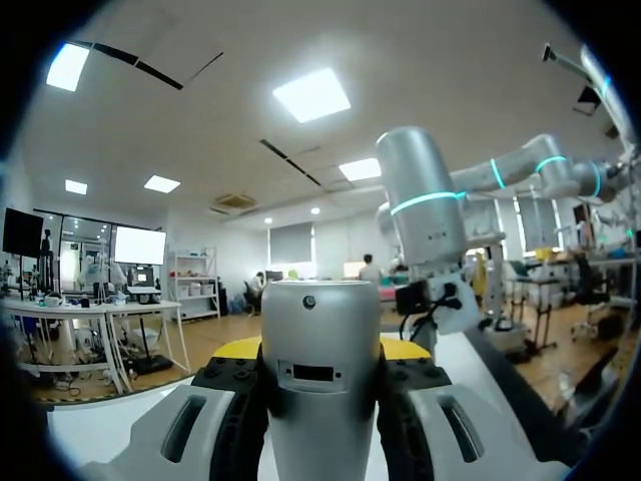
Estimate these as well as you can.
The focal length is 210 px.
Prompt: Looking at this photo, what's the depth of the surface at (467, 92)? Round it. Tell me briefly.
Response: 5 ft, roughly.

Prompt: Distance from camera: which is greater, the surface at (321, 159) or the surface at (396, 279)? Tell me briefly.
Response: The surface at (321, 159) sits farther back.

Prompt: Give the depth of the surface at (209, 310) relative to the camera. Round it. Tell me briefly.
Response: The surface at (209, 310) sits about 15 ft away.

